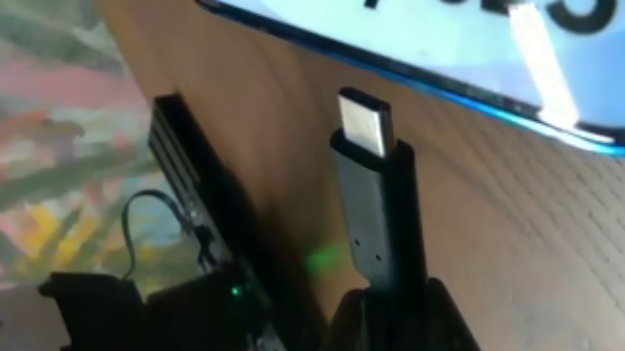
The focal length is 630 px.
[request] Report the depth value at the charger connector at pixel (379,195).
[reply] 3.3 inches
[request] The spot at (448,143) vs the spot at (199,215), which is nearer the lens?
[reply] the spot at (448,143)
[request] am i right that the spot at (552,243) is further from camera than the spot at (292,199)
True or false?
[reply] false
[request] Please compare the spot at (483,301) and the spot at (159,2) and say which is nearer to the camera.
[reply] the spot at (483,301)
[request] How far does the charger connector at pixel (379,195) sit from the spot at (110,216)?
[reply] 49.1 inches
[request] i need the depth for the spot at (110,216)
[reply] 49.8 inches
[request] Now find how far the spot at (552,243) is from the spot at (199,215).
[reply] 12.4 inches
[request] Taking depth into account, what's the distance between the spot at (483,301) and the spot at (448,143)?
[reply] 3.1 inches
